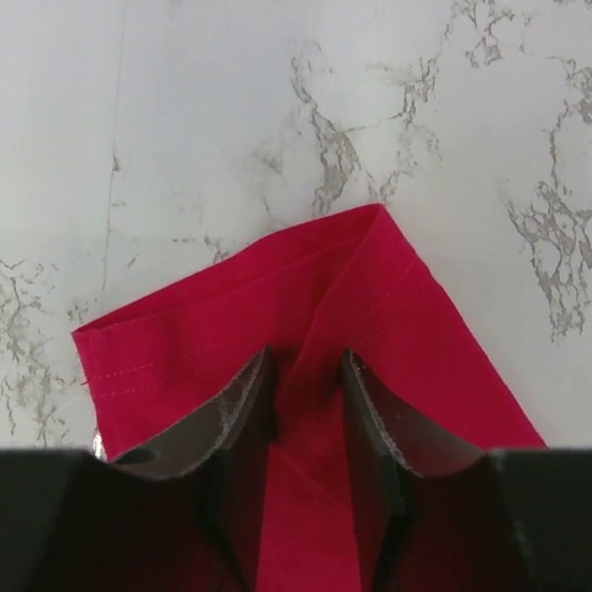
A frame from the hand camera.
Question: Please find the distance between the red cloth at pixel (329, 284) and the gripper's fingertips. Report lengths in mm.
Answer: 26

